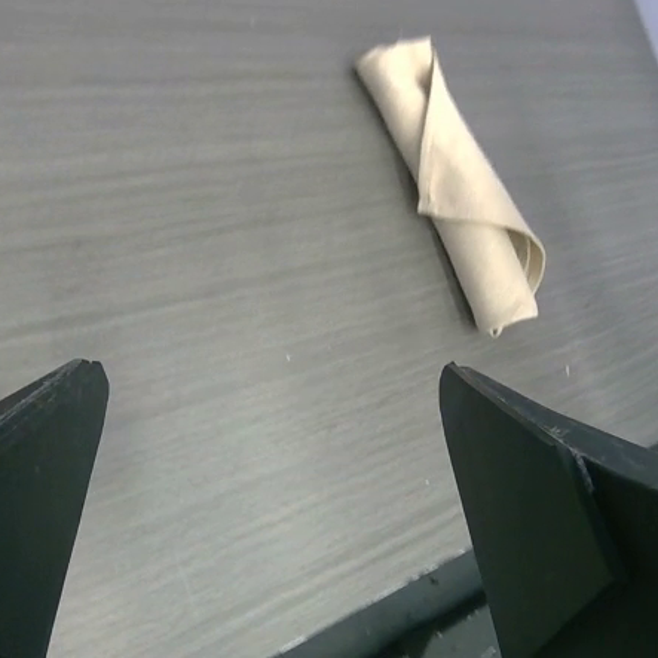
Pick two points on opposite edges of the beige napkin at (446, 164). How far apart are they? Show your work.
Physical size ≈ 24.6 cm
Opposite edges: (385, 46), (527, 319)
Size in pixels = √((527 − 385)² + (319 − 46)²) = 308 px
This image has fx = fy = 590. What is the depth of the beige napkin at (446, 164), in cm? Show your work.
Depth = focal length × physical size ÷ size in pixels = 590 × 24.6 ÷ 308 = 47.1 cm
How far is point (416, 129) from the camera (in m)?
0.469
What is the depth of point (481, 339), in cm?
48.9
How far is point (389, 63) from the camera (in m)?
0.470
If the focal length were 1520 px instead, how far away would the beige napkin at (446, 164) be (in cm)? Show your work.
Depth = focal length × physical size ÷ size in pixels = 1520 × 24.6 ÷ 308 = 121.4 cm
